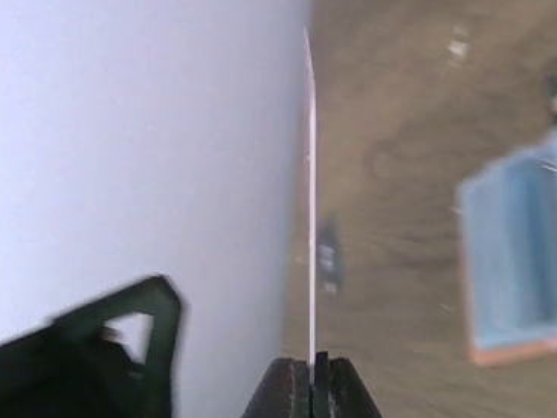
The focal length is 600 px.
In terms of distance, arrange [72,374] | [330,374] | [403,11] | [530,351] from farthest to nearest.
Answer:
[403,11] → [530,351] → [72,374] → [330,374]

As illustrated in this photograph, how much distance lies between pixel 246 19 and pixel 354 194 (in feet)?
1.275

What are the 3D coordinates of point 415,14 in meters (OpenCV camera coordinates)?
(0.113, -0.160, 0.477)

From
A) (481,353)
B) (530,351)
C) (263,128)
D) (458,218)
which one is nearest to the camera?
(530,351)

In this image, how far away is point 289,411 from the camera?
7.7 centimetres

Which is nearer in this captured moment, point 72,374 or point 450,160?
point 72,374

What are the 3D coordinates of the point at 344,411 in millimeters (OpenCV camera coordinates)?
(8, 25, 76)

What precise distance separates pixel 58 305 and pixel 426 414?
470 millimetres

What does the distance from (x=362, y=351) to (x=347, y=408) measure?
0.425m

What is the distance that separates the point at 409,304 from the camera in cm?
42.3

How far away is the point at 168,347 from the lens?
20.4 cm

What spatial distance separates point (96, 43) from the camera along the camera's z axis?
0.758m

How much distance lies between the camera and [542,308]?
0.956ft

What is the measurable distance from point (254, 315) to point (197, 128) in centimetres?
25.0

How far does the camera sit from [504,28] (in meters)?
0.356

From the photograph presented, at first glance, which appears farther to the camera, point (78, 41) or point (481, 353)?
point (78, 41)

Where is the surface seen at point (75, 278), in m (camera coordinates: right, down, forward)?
(-0.237, 0.081, 0.708)

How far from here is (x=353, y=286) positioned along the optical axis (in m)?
0.523

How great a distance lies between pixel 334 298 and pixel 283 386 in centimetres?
48.1

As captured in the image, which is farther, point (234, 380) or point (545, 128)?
point (234, 380)

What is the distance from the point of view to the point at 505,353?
0.315 meters

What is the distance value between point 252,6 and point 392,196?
1.533 ft

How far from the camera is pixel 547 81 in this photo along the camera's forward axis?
312mm
